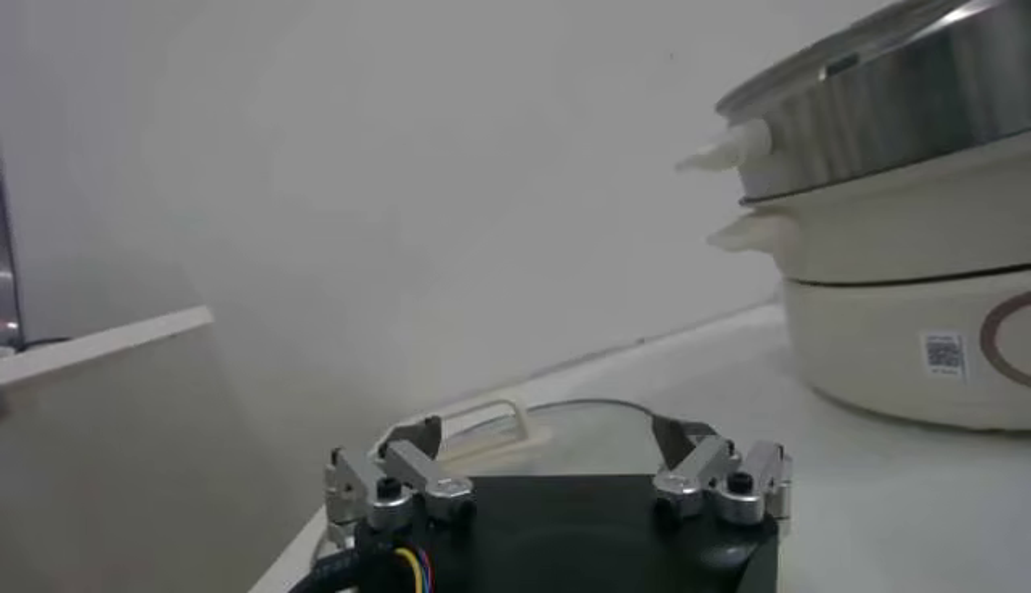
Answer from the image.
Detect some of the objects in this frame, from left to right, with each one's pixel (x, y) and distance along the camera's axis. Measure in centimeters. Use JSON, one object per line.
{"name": "white plastic handle", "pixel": [487, 447], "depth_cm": 43.4}
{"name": "white plastic handle", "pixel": [741, 144], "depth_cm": 32.3}
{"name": "white electric cooker", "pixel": [883, 165], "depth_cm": 25.7}

